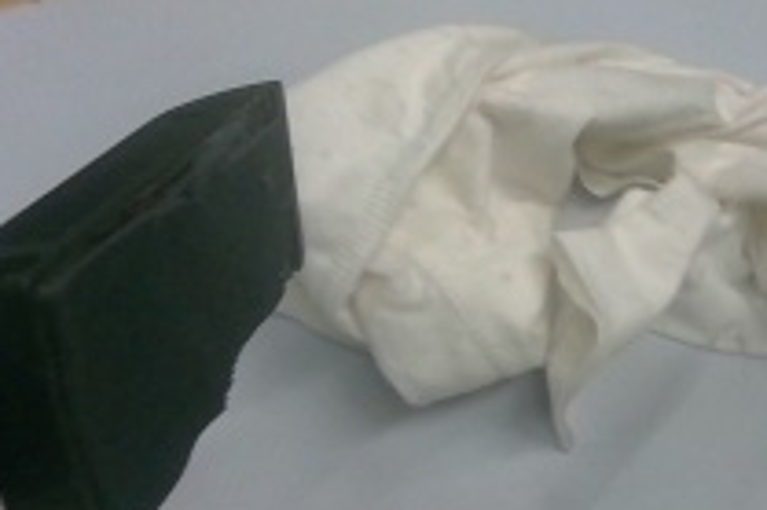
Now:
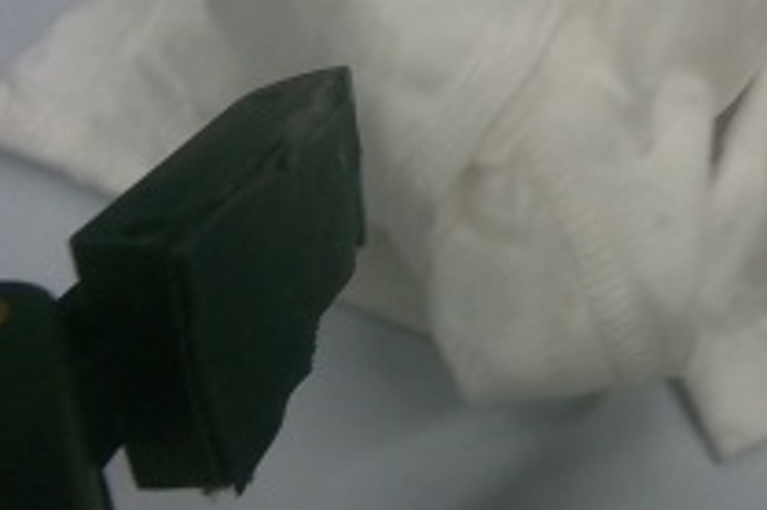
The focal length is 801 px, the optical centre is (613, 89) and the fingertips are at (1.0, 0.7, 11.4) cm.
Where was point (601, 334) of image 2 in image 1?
[483, 351]
